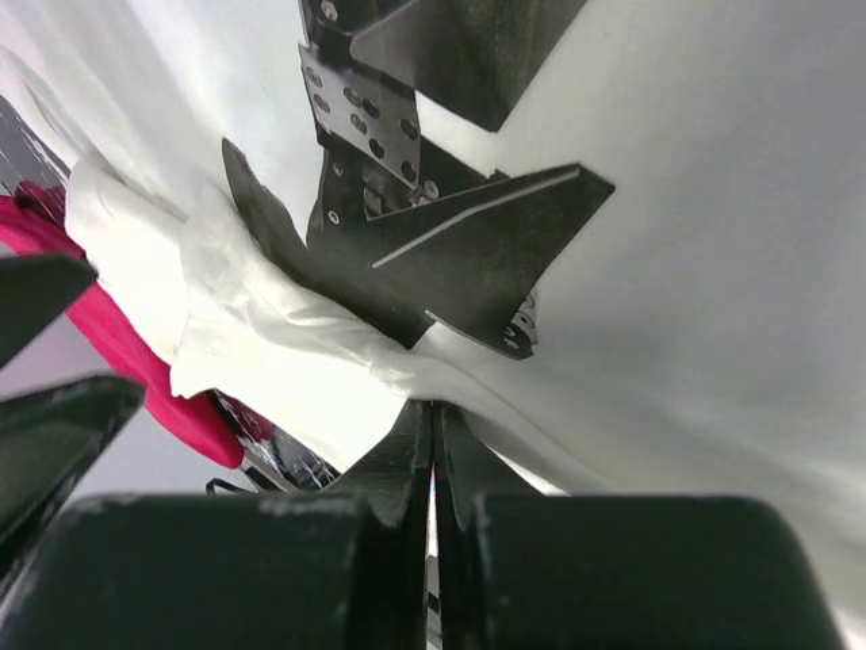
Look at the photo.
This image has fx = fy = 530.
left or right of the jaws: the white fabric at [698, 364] Right
